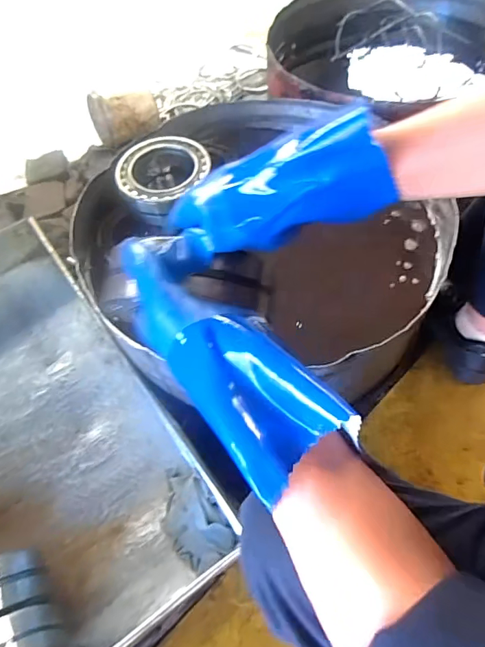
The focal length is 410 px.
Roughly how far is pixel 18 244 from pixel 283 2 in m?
1.817

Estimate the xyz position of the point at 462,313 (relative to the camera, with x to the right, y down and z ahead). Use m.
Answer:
(0.411, -0.022, 0.783)

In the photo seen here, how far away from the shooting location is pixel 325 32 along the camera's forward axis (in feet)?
3.227

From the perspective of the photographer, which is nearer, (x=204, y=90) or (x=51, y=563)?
(x=51, y=563)

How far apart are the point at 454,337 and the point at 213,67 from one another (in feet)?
4.318

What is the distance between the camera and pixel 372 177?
0.290m

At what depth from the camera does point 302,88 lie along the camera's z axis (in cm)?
74.5

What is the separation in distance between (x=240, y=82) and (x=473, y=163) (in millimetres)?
1316

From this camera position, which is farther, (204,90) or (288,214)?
(204,90)

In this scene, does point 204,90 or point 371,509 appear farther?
point 204,90

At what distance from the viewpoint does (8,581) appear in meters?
0.515

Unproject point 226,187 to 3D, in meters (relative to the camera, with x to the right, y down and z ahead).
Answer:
(-0.013, -0.105, 0.308)

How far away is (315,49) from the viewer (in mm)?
1010

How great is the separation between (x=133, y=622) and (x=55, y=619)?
0.107 m

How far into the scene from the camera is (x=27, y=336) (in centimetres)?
79.9

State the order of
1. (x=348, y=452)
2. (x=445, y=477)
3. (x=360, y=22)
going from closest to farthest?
(x=348, y=452) < (x=445, y=477) < (x=360, y=22)

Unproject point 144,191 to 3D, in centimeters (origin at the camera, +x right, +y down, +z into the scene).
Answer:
(-16.1, -21.7, 65.4)

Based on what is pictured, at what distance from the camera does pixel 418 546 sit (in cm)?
25.9

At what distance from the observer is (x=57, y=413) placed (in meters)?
0.736

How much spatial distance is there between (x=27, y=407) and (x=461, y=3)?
1.275 meters

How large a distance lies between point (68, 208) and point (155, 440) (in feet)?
2.352

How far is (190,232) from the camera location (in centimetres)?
31.4

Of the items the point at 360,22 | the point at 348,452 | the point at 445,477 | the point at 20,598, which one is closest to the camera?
the point at 348,452
